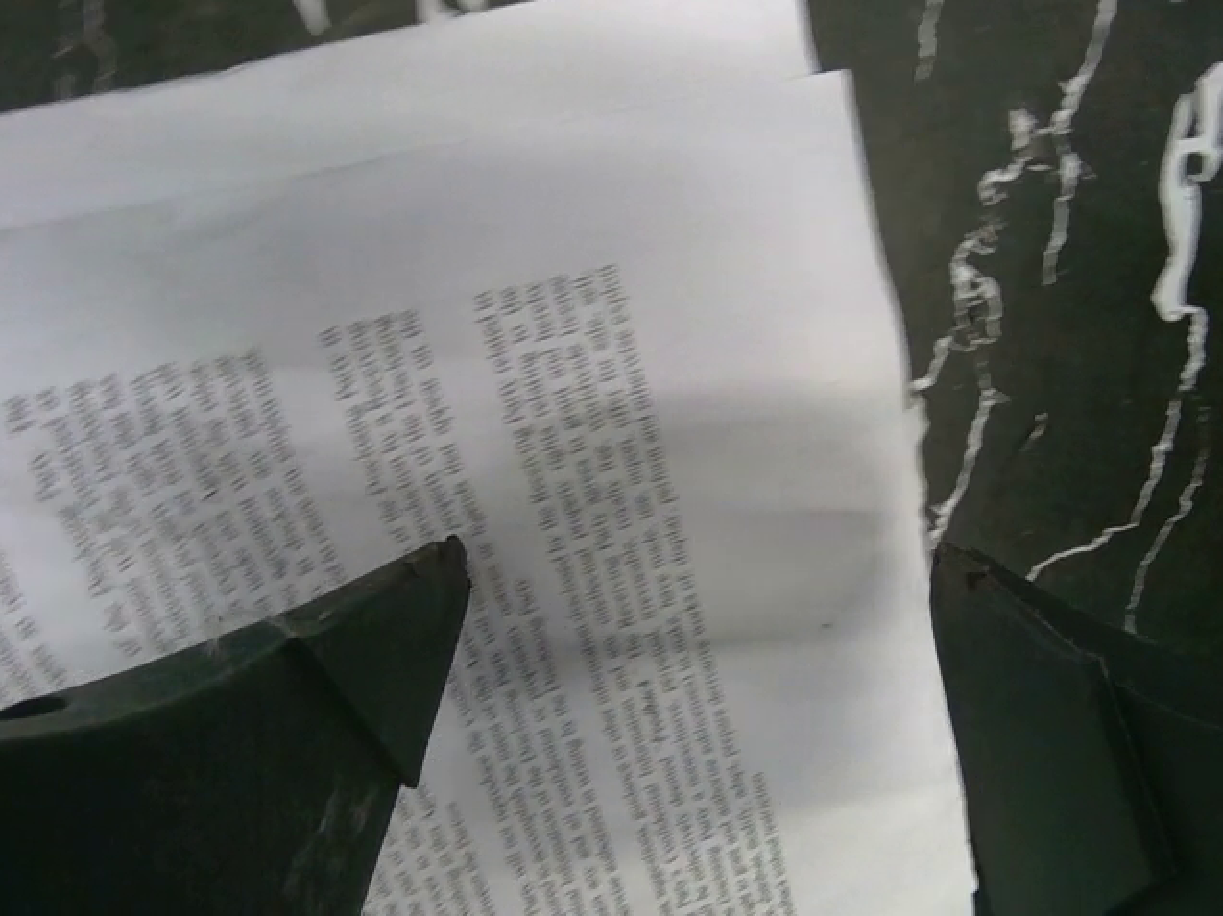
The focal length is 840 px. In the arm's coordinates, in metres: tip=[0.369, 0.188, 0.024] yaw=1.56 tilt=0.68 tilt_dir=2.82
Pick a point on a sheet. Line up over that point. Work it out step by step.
Sheet: at (527, 338)
Where the gripper would land: (677, 538)
Gap right in the picture: about -0.025 m
Gap up in the picture: about 0.039 m
Picture right, in the arm's axes = (cos(yaw), sin(yaw)) = (cos(1.56), sin(1.56)) = (0.011, 1.000)
Picture up, in the arm's axes = (-sin(yaw), cos(yaw)) = (-1.000, 0.011)
Move = gap right * picture right + gap up * picture up = -0.025 * (0.011, 1.000) + 0.039 * (-1.000, 0.011) = (-0.039, -0.025) m
Goal = tip + move = (0.369, 0.188) + (-0.039, -0.025) = (0.330, 0.163) m
Length of the move = sqrt((-0.039)^2 + (-0.025)^2) = 0.046 m
Lined up before the move (within 0.02 m)? 0.046 >= 0.02, so no
